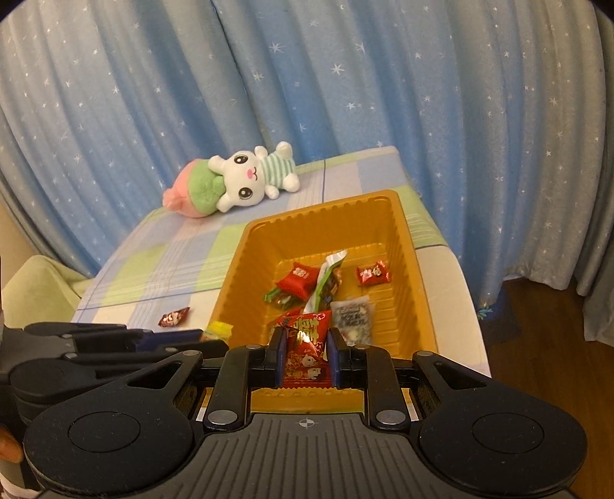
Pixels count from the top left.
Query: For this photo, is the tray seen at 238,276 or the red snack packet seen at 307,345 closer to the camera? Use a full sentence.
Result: Checking the tray seen at 238,276 against the red snack packet seen at 307,345, the one with less depth is the red snack packet.
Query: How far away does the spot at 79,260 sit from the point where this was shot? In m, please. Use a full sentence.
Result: The camera sees the spot at 79,260 at a depth of 1.158 m.
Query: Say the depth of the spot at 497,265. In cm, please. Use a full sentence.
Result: The distance between the lens and the spot at 497,265 is 85.6 cm.
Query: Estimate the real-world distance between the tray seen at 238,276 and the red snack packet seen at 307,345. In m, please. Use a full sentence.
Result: From the tray seen at 238,276 to the red snack packet seen at 307,345 it is 0.220 m.
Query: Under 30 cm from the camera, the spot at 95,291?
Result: No
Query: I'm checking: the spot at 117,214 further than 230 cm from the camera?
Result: No
